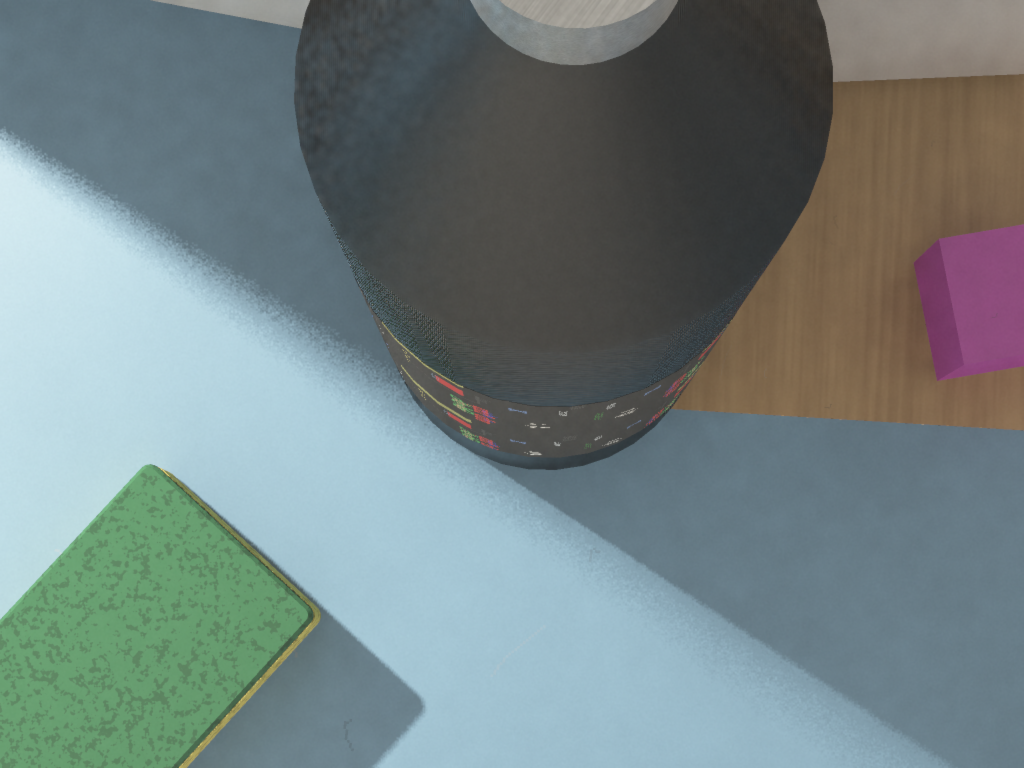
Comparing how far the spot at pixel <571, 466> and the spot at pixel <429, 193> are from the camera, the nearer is the spot at pixel <429, 193>.
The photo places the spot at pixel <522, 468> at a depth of 54.9 centimetres.
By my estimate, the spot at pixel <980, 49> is 53.3 centimetres from the camera.
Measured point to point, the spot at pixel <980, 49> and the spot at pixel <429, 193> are 28.0 centimetres apart.
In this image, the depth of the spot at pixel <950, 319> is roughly 52.4 centimetres.
